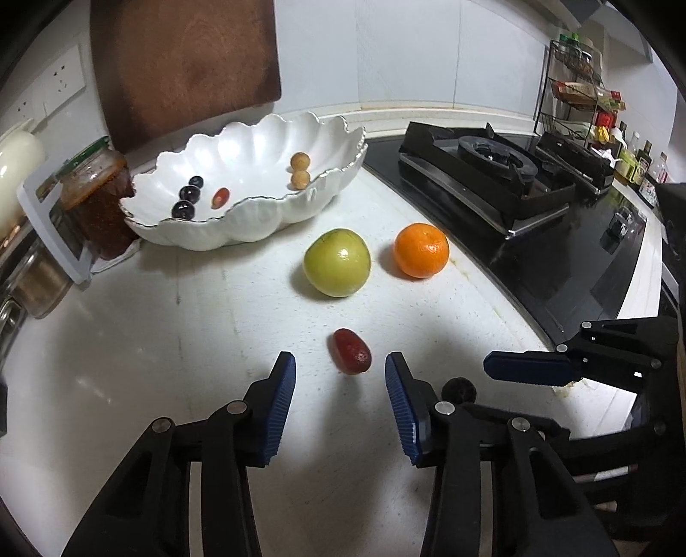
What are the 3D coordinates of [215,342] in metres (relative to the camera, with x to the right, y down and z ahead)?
(-0.092, 0.038, 0.177)

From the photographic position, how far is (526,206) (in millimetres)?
207

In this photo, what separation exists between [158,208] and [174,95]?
0.568 feet

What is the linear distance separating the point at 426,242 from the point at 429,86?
47.0 cm

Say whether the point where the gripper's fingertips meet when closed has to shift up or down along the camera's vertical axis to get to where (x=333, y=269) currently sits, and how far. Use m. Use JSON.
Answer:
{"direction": "up", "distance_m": 0.049}

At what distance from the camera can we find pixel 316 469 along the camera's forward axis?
124 millimetres

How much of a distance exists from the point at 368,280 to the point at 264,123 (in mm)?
310

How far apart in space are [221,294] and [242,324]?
39mm

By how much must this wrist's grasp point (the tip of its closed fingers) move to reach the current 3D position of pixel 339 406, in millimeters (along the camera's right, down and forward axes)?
(0, 35, 18)

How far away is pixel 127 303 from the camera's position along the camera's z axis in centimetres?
20.3

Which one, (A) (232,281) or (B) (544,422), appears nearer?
(B) (544,422)

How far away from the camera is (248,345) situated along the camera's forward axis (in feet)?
0.576

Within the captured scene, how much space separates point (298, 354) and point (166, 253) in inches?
7.79

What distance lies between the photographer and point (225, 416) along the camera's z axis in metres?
0.072

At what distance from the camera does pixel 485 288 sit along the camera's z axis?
199mm

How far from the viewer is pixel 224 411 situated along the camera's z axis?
0.074 meters

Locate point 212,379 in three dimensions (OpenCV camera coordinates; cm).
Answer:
(-8.8, 6.1, 15.9)

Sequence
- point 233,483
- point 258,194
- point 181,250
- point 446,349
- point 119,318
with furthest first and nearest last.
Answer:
1. point 258,194
2. point 181,250
3. point 119,318
4. point 446,349
5. point 233,483

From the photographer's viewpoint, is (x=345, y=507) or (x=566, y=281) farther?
(x=566, y=281)

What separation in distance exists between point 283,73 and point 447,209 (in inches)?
13.04

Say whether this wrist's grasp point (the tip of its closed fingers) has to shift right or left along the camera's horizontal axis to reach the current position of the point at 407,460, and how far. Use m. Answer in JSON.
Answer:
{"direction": "right", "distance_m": 0.039}

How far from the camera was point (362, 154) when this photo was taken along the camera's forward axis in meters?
0.212

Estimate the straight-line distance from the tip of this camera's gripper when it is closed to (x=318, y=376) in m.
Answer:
0.038

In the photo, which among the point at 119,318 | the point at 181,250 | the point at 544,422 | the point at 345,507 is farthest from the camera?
the point at 181,250

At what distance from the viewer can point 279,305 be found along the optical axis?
0.645ft

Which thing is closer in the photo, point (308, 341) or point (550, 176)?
point (308, 341)

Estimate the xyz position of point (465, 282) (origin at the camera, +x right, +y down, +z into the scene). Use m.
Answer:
(0.106, -0.007, 0.204)
